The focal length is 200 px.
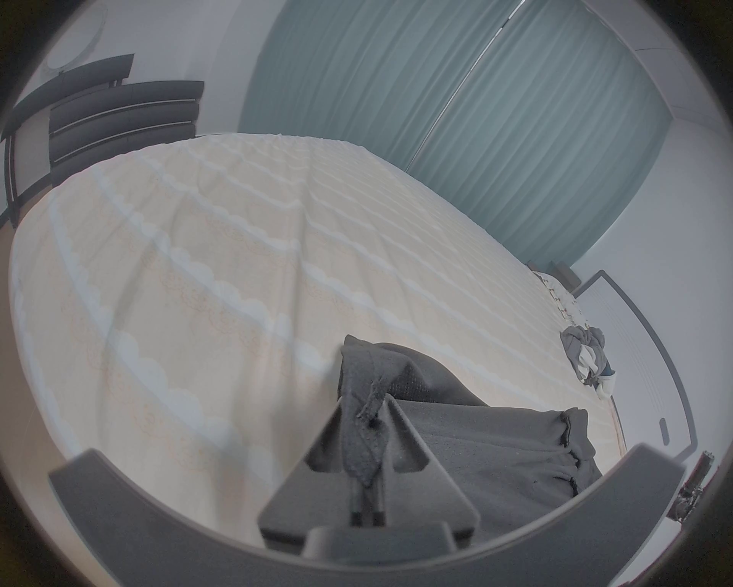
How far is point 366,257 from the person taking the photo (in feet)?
0.794

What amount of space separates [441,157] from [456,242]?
1139 millimetres

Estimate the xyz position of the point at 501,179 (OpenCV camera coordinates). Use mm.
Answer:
(1002, -844, 1156)

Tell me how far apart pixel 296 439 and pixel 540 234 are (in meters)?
1.997

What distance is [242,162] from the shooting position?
0.257 m

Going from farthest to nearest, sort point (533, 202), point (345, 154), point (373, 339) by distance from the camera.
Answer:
point (533, 202) → point (345, 154) → point (373, 339)

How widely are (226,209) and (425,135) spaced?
1.527 metres

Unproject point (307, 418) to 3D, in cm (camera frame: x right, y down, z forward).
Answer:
(-3.4, 7.4, 10.3)

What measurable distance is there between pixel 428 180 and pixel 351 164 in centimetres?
103.3

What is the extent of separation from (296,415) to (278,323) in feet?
0.206

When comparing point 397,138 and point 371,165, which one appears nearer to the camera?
point 371,165

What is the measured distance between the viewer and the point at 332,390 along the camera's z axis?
0.398ft

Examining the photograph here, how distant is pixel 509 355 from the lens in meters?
0.268

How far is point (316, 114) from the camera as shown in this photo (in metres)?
1.211

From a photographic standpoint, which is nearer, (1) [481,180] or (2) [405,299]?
(2) [405,299]

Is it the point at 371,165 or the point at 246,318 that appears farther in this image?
the point at 371,165

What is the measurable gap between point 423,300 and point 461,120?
60.58 inches

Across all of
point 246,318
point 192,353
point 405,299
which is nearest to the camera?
point 192,353

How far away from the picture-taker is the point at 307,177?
32.5 centimetres

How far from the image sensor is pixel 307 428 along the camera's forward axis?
0.099m

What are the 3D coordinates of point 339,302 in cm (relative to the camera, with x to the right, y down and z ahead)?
(-2.3, 0.8, 17.4)

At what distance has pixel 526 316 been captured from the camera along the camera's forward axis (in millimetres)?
445

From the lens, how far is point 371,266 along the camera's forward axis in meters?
0.236
